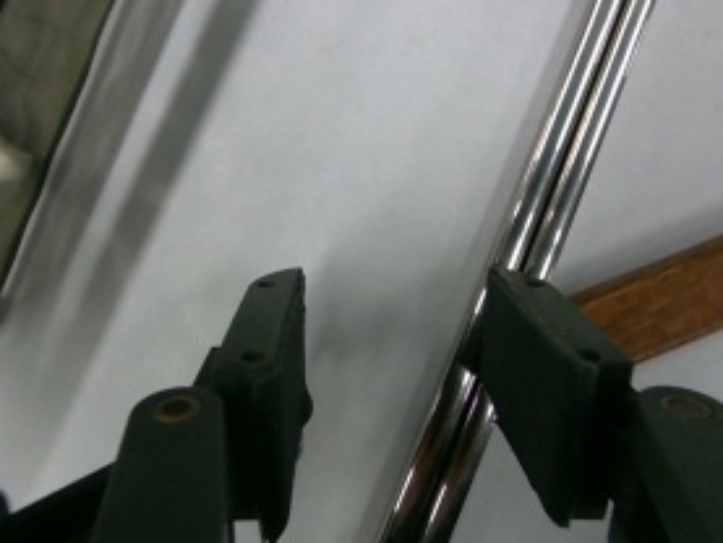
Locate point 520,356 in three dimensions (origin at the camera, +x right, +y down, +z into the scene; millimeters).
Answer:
(23, 12, 82)

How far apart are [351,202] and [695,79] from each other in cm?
6.8

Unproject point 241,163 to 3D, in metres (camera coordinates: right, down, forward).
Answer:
(-0.024, -0.022, 0.113)

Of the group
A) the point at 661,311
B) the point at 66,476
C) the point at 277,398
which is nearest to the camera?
the point at 277,398

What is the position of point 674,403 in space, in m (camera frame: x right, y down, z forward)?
(0.035, 0.015, 0.064)

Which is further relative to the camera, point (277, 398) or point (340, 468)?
point (340, 468)

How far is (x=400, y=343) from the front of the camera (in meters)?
0.117

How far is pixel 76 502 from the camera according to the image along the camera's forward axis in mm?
62

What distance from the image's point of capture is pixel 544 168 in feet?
0.359

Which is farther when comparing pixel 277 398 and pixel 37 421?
pixel 37 421

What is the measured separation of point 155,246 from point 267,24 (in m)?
0.050

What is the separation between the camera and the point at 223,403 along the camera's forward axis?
0.227 ft

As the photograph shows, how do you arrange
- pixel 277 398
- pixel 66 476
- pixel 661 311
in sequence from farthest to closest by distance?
pixel 66 476, pixel 661 311, pixel 277 398

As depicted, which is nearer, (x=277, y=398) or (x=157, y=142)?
(x=277, y=398)

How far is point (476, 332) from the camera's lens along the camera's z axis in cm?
11.4

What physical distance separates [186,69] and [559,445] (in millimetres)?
95

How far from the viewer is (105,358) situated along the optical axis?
0.399ft

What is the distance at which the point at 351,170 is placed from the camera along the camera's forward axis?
0.369 feet

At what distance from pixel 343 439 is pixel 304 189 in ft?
0.175

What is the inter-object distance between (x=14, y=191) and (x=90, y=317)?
30 mm

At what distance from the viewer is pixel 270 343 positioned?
7.5cm

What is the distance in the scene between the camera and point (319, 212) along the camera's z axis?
0.374 ft
